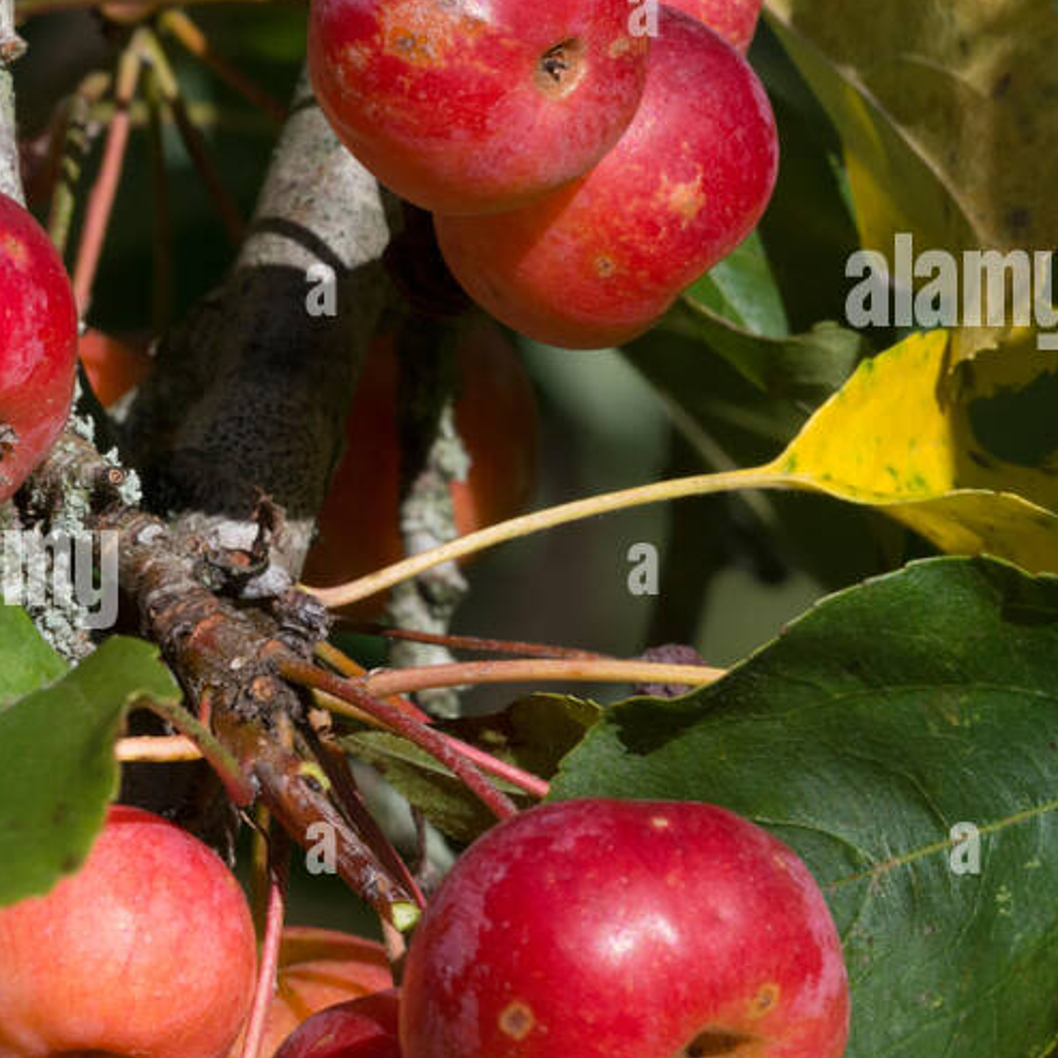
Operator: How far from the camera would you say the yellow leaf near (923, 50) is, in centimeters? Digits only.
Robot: 33
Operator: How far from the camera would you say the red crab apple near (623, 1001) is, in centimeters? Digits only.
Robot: 25
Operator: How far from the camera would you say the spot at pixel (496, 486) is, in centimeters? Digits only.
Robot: 38
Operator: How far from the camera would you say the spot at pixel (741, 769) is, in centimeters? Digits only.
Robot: 28
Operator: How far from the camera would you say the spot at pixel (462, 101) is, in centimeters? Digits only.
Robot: 28
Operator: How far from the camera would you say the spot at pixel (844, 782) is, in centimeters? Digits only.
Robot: 28
